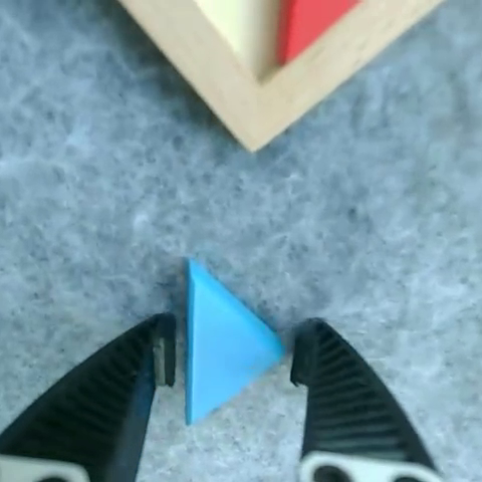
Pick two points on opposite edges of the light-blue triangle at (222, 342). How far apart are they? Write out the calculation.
True size: about 2.4 cm
Edges: (186, 342), (281, 344)
Size in the image = sqrt((281 - 186)^2 + (344 - 342)^2) = 95 px
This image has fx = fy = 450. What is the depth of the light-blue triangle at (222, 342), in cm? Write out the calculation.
Depth = focal length * true size / size in the image = 450 * 2.4 / 95 = 11.4 cm
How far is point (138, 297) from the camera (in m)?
0.11
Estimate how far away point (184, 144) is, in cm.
9.8
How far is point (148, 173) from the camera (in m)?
0.10
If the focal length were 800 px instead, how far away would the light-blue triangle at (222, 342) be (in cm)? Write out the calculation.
Depth = focal length * true size / size in the image = 800 * 2.4 / 95 = 20.2 cm
